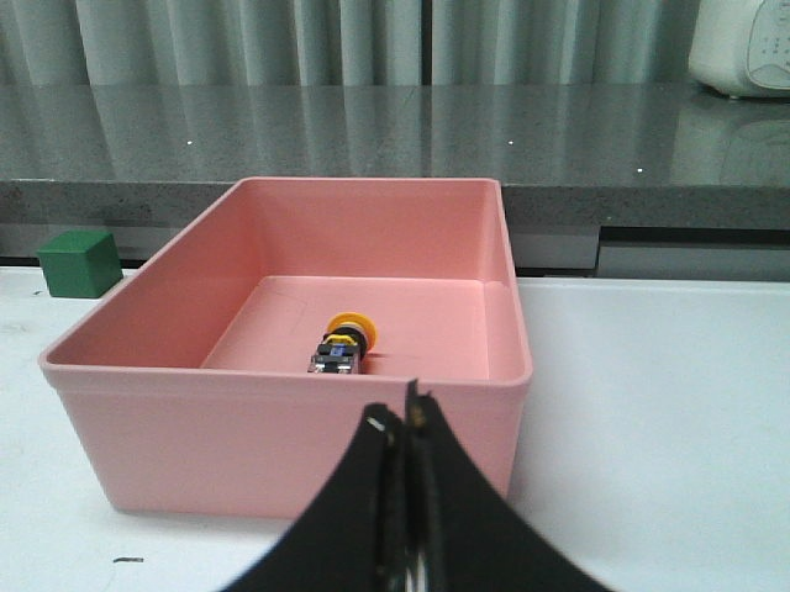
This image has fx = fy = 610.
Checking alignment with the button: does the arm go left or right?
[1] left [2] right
1
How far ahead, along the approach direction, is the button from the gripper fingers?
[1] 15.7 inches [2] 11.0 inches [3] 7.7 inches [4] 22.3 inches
2
